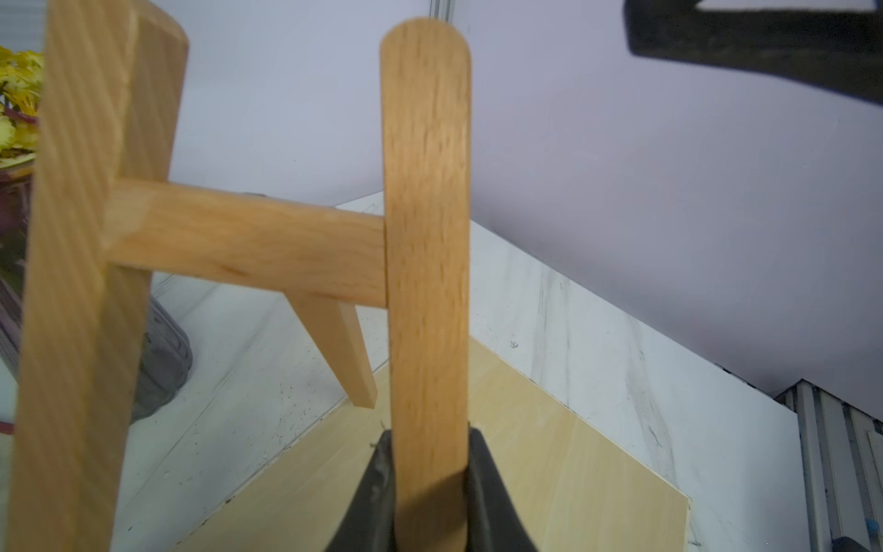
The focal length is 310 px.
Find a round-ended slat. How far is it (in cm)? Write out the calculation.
Pixel: (428, 238)
Edge pixels: (385, 286), (469, 284)
Span in the image = √((469 - 385)² + (286 - 284)²) = 84 px
True span ≈ 1.8 cm
Distance = focal length × true span / span in the image = 310 × 1.8 / 84 = 6.6 cm
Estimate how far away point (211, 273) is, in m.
0.068
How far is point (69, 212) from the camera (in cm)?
6.8
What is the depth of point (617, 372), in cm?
39.7
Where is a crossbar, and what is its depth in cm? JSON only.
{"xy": [248, 248], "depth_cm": 6.8}
